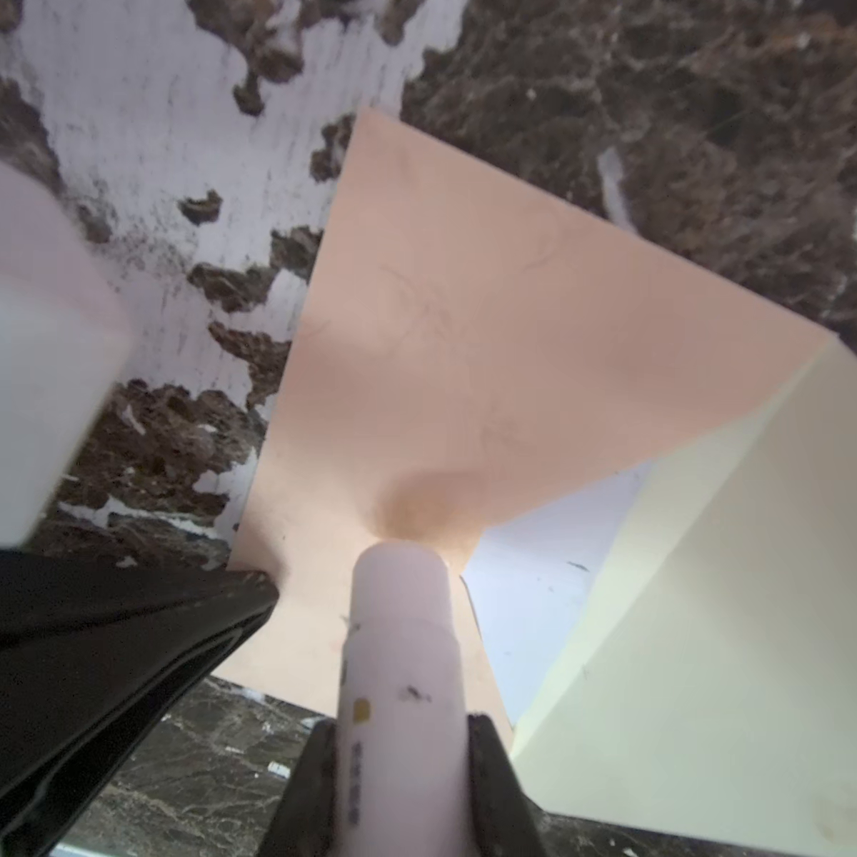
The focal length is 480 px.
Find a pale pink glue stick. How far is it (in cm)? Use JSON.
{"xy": [402, 813], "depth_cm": 7.0}
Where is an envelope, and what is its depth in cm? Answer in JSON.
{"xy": [550, 406], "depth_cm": 11.7}
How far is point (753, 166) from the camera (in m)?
0.098
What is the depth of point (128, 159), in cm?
10.3
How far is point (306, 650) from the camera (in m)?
0.152
